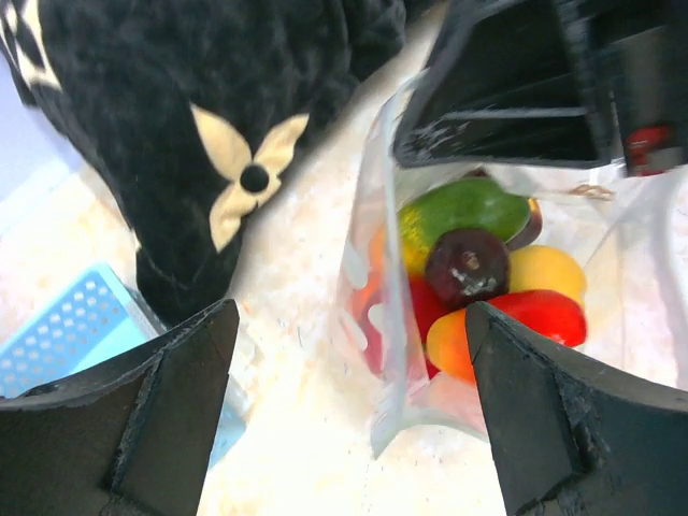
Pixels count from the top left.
1. Tell me how much more distant the spot at (235, 175) is than the food at (473, 263). Report lengths in cm. Return JSON.
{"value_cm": 17}
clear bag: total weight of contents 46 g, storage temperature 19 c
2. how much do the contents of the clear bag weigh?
the contents of the clear bag weigh 46 g.
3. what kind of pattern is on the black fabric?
it has pale, cream-coloured flower shapes with a dark round centre.
4. Tell me how far into the scene the spot at (457, 71) sits, measured from the camera. Report lengths in cm. Return JSON.
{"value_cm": 12}
5. Tell me how far it is between the spot at (639, 68) and the food at (473, 263). Report lengths in cm. Return JSON.
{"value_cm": 15}
6. distance camera the spot at (114, 65)
Report lengths in cm. Return JSON.
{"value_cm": 35}
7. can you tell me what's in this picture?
a gripper is over a pale speckled surface with an open clear bag of colourful toy-looking fruit and veg, a black flowery fabric item and a blue holed container.
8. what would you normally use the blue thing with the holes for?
holding or storing things
